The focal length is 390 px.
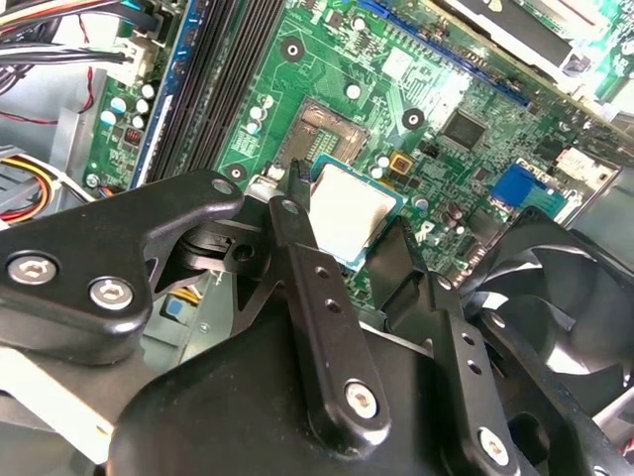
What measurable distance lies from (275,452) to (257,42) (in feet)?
0.636

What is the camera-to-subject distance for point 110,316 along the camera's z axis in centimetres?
6.1

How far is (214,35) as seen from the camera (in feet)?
0.636

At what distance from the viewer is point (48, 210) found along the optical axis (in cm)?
24.5

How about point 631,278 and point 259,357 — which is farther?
point 631,278

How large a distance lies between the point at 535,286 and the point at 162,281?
0.530 ft

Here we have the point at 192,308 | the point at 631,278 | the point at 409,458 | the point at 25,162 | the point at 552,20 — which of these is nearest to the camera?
the point at 409,458

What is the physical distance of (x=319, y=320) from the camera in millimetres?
75

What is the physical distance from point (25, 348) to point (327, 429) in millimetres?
49

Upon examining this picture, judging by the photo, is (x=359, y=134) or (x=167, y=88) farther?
(x=359, y=134)

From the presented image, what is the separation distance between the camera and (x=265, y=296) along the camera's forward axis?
9.8 cm

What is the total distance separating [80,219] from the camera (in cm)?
7.5

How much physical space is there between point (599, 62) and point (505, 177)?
0.240 feet

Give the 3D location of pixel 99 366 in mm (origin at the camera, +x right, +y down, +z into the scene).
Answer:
(-36, 22, 64)

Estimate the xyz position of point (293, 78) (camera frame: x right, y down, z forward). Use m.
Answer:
(-0.012, -0.084, 0.208)

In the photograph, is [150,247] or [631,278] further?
[631,278]

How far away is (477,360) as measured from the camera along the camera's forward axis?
0.089 meters

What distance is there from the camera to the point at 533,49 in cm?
13.8

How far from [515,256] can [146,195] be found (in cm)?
17.5

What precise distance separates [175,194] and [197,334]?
12.0 cm

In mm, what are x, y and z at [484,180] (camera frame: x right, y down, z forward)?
(102, -33, 237)

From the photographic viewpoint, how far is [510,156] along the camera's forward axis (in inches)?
9.04

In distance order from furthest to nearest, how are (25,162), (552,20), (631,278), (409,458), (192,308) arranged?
(192,308) → (25,162) → (552,20) → (631,278) → (409,458)
